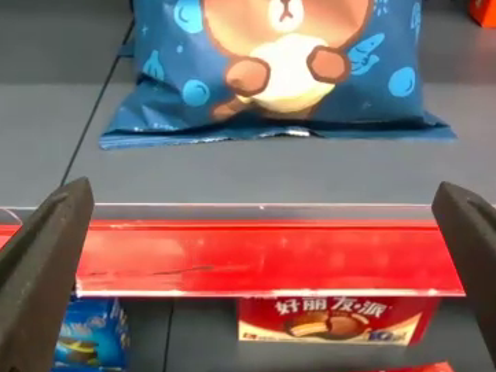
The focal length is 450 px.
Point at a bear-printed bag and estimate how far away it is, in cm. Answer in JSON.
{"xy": [278, 41], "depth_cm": 22.9}
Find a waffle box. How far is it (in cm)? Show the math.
Pixel: (360, 320)
Endpoints: (239, 319), (429, 322)
Apparent size = sqrt((429 - 239)**2 + (322 - 319)**2) = 190 px
Actual size ~ 24.4 cm
Distance = focal length * actual size / apparent size = 450 * 24.4 / 190 = 57.8 cm
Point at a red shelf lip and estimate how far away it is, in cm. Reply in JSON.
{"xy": [356, 257], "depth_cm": 22.5}
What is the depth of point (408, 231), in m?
0.219
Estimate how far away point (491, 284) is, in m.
0.098
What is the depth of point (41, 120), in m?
0.295
